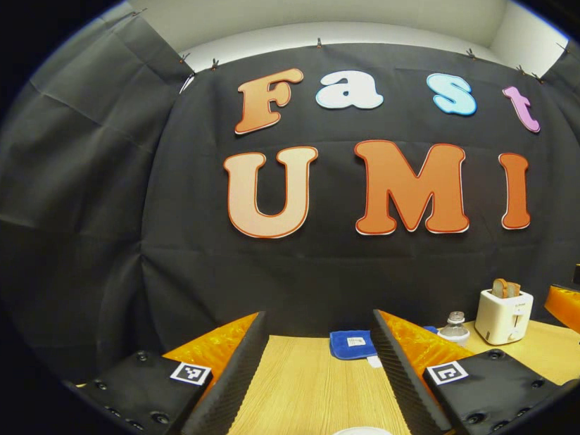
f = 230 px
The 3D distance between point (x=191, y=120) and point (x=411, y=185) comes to 88 cm.
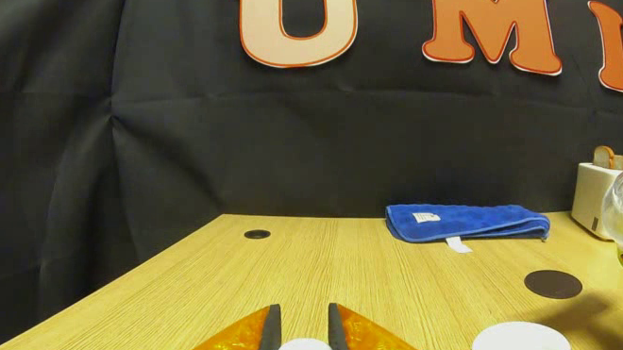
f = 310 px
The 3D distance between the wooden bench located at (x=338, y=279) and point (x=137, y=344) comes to 30 cm.
